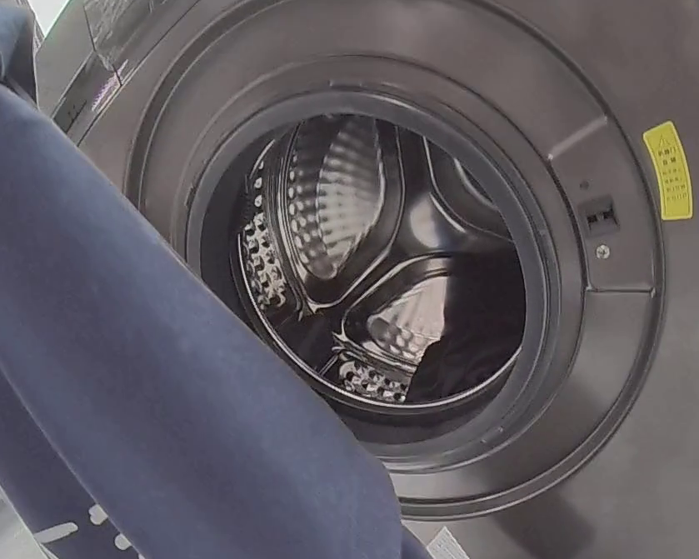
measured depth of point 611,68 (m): 0.214
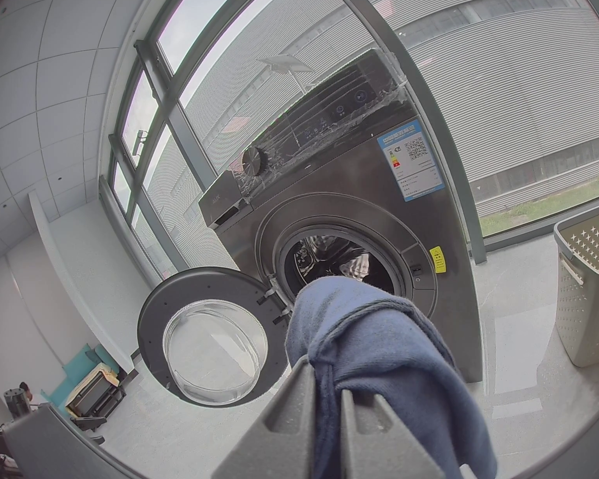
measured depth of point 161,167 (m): 1.901
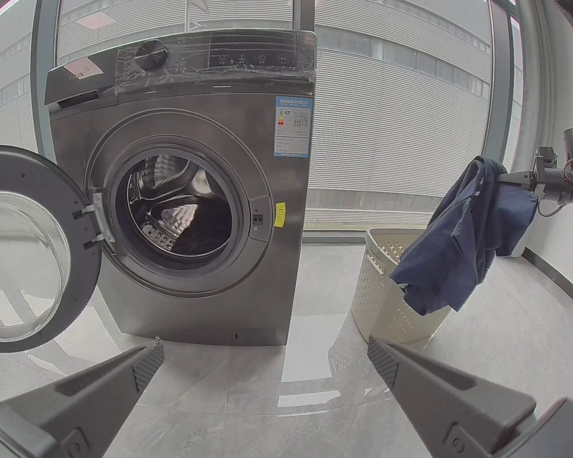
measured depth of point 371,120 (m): 1.134
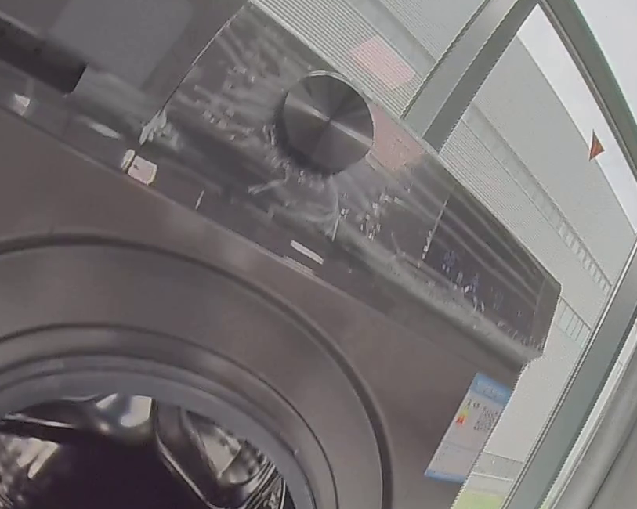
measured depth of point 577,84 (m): 1.399
